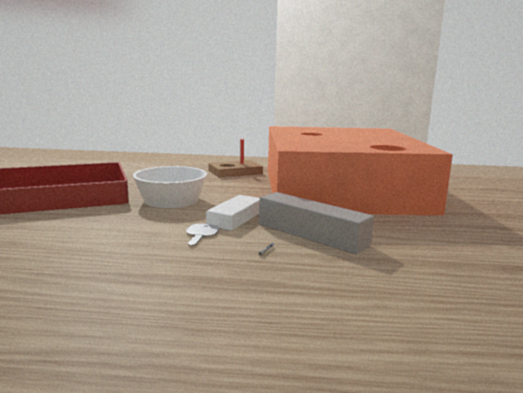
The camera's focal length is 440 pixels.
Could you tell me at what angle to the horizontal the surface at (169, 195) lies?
71°

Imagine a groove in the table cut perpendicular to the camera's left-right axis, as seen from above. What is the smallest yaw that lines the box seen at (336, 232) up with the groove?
50°

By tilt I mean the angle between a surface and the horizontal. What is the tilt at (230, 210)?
0°

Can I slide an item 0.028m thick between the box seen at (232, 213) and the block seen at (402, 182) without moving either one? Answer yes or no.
no

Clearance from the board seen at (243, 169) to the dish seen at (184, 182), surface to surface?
0.083m

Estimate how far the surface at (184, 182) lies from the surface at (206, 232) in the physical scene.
0.088m

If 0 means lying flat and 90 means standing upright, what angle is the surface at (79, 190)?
90°

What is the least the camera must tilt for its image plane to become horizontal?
74°

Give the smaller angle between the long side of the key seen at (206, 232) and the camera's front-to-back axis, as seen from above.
10°

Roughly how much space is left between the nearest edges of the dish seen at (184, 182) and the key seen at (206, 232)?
0.062m

